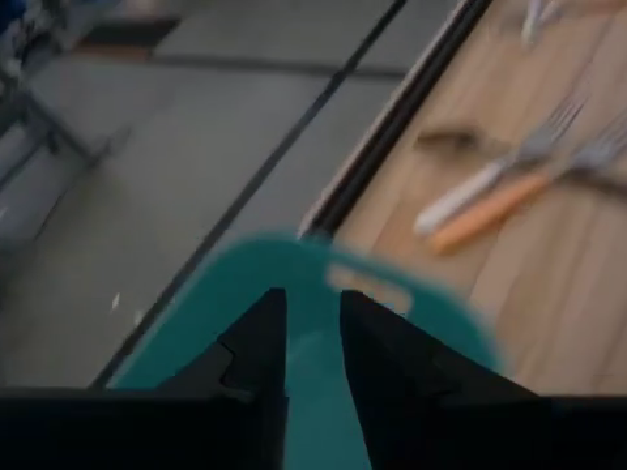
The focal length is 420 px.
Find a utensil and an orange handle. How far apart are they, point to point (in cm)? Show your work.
Utensil: pixel (609, 144), depth: about 34.4 cm
Orange handle: pixel (495, 208), depth: about 34.7 cm
Offset in the image plane: about 10.7 cm
Depth offset = 34.7 - 34.4 = 0.3 cm
Distance = sqrt(offset in the image plane^2 + depth offset^2) = sqrt(10.7^2 + 0.3^2) = 10.7 cm
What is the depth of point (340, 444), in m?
0.295
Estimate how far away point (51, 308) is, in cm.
189.0
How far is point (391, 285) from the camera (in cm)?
23.4
